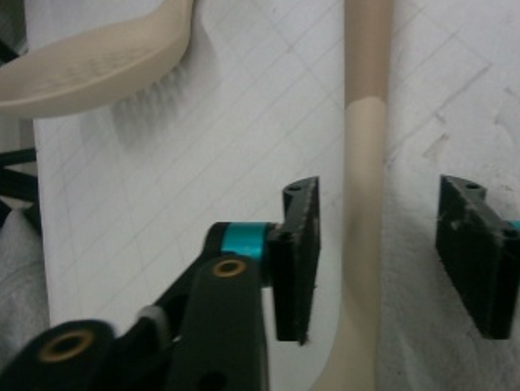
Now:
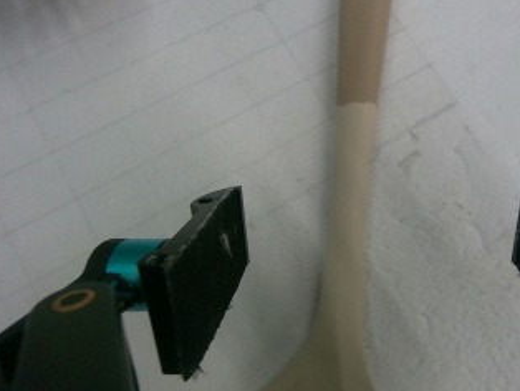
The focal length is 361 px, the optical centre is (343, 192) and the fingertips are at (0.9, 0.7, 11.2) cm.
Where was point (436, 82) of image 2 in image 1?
[463, 50]
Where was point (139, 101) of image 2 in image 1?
[212, 155]
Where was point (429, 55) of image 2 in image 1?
[452, 25]
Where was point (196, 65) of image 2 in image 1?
[247, 114]
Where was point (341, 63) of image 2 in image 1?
[346, 68]
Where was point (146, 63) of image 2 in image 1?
[217, 125]
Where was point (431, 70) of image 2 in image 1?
[455, 40]
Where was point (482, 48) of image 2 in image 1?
out of view
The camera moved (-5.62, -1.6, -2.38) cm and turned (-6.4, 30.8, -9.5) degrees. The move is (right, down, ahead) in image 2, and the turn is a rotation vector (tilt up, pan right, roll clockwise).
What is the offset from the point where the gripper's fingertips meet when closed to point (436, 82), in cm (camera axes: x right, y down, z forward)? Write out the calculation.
Same point in image 1: (463, 50)
Lens distortion: small
Without the rotation = (463, 50) rotated by (6.4, -30.8, 9.5) degrees = (291, 14)
Disparity in x = 291 − 436 = -145 px
Pixels from centre = 291 − 343 = -52 px
Depth = (focal length × move right − pixels from centre × move ahead) / disparity = (361 × (-5.62) − (-52) × (-2.38)) / (-145) = (-2028.82 − 123.76) / (-145) = -2152.58 / (-145) = 14.8 cm
Right of the camera = (x − centre x) × depth / focal length = (436 − 343) × 14.8 / 361 = 3.8 cm
Down from the camera = (y − centre y) × depth / focal length = (82 − 192) × 14.8 / 361 = -4.5 cm
From the fingertips = (right, down, depth) − fingertips = (3.8, -4.5, 14.8) − (0.9, 0.7, 11.2) = (2.9, -5.2, 3.6) cm
Between the fingers? no
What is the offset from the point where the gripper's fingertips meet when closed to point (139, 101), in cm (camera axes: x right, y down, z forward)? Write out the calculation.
Same point in image 1: (212, 155)
Lens distortion: small
Without the rotation = (212, 155) rotated by (6.4, -30.8, 9.5) degrees = (-88, 30)
Disparity in x = -88 − 139 = -227 px
Pixels from centre = -88 − 343 = -431 px
Depth = (focal length × move right − pixels from centre × move ahead) / disparity = (361 × (-5.62) − (-431) × (-2.38)) / (-227) = (-2028.82 − 1025.78) / (-227) = -3054.6 / (-227) = 13.5 cm
Right of the camera = (x − centre x) × depth / focal length = (139 − 343) × 13.5 / 361 = -7.6 cm
Down from the camera = (y − centre y) × depth / focal length = (101 − 192) × 13.5 / 361 = -3.4 cm
From the fingertips = (right, down, depth) − fingertips = (-7.6, -3.4, 13.5) − (0.9, 0.7, 11.2) = (-8.5, -4.1, 2.3) cm
Between the fingers? no
